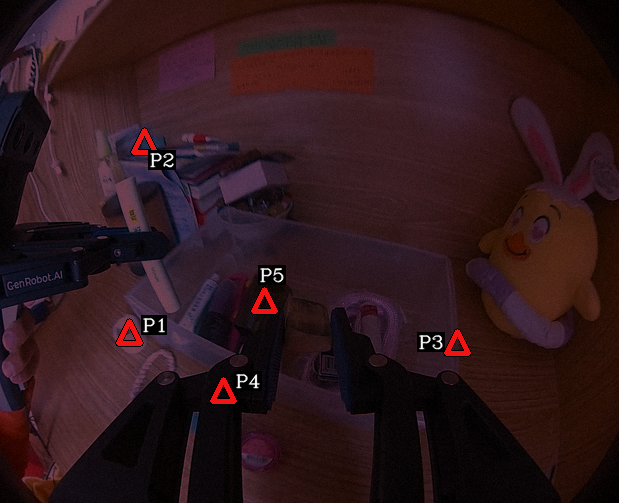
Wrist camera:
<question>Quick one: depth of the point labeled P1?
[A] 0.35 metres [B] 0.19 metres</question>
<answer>[B] 0.19 metres</answer>
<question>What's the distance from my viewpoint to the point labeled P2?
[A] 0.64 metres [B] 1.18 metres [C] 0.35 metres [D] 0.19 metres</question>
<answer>[C] 0.35 metres</answer>
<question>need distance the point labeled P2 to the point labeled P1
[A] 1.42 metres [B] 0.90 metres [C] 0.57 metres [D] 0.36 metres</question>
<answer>[D] 0.36 metres</answer>
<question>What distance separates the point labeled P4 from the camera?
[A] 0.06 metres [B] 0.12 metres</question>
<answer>[A] 0.06 metres</answer>
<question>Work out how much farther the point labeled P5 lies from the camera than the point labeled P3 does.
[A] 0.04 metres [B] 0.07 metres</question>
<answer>[B] 0.07 metres</answer>
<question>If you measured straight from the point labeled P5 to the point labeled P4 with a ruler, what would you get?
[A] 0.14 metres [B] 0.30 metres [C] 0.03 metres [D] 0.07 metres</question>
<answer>[A] 0.14 metres</answer>
